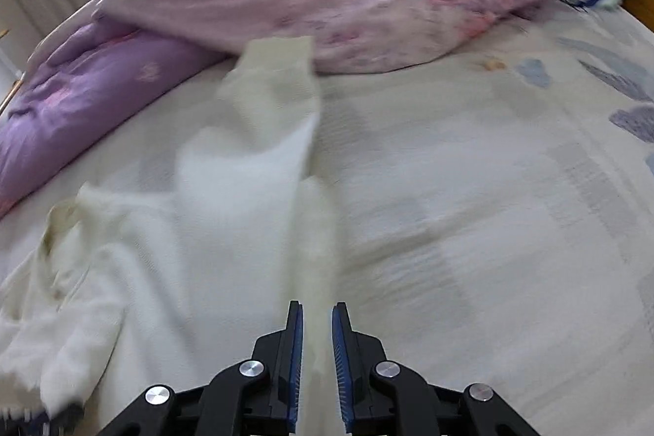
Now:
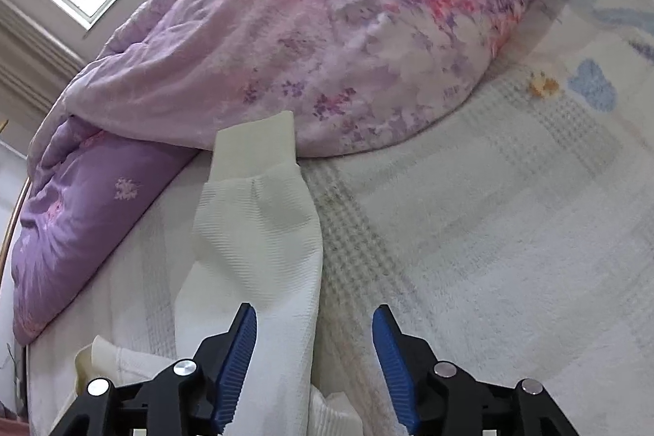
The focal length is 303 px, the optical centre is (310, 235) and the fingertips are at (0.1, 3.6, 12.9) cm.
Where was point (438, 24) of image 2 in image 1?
[429, 7]
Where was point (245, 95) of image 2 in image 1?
[279, 21]
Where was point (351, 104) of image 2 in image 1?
[356, 41]
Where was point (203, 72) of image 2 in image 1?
out of view
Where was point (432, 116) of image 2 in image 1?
[409, 61]
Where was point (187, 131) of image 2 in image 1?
[225, 36]
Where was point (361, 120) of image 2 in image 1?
[360, 52]
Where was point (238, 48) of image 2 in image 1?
out of view
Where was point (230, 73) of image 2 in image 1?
[273, 4]
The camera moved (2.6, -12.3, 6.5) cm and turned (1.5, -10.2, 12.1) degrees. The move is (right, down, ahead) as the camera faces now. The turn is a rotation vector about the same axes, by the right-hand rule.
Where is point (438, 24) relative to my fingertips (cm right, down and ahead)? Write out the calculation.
Same point in image 1: (429, 7)
Lens distortion: too large to triangulate
Estimated depth ≈ 17.7 cm
Right of the camera ≈ 10.0 cm
Down from the camera ≈ -16.4 cm
From the fingertips = (right, down, depth) − fingertips = (10.0, -16.4, 17.7) − (0.1, 3.6, 12.9) = (9.9, -20.0, 4.8) cm
Between the fingers? no
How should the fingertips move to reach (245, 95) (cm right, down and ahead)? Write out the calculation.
Same point in image 1: (279, 21)
Lens distortion: too large to triangulate
Estimated depth ≈ 26.6 cm
Right of the camera ≈ -6.3 cm
Down from the camera ≈ -13.5 cm
From the fingertips = (right, down, depth) − fingertips = (-6.3, -13.5, 26.6) − (0.1, 3.6, 12.9) = (-6.4, -17.1, 13.7) cm
Between the fingers? no
